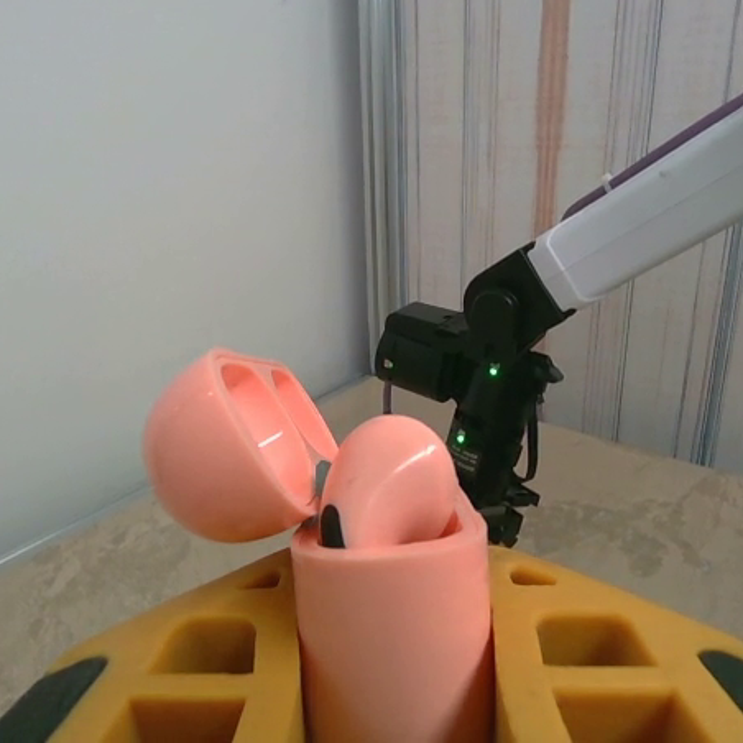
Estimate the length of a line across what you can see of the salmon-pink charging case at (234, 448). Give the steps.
True span ≈ 2.0 cm
Edges: (186, 368), (283, 530)
Span in pixels = √((283 - 186)² + (530 - 368)²) = 189 px
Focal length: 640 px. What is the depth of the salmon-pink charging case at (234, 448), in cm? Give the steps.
Depth = focal length · true span / span in pixels = 640 · 2.0 / 189 = 6.8 cm
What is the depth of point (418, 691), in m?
0.060
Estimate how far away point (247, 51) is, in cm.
78.5
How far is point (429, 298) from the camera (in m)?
0.959
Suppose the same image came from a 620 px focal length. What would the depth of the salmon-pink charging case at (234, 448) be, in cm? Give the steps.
Depth = focal length · true span / span in pixels = 620 · 2.0 / 189 = 6.6 cm
